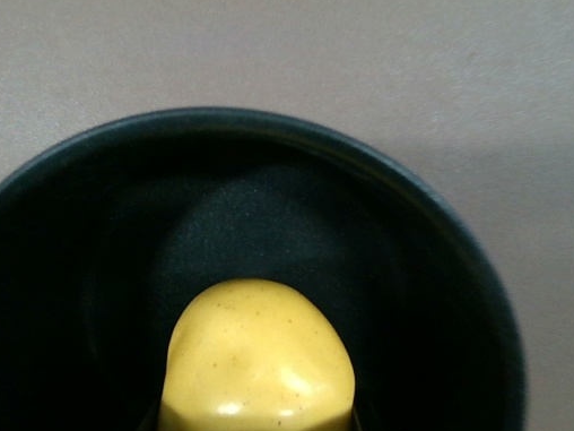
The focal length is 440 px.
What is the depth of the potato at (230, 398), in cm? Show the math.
Physical size ≈ 6.0 cm
Endpoints: (162, 398), (354, 398)
Size in pixels = 354 - 162 = 192 px
Distance from the camera = focal length · physical size / size in pixels = 440 · 6.0 / 192 = 13.8 cm
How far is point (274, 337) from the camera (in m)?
0.137
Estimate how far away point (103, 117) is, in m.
0.187
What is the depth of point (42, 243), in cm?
15.5
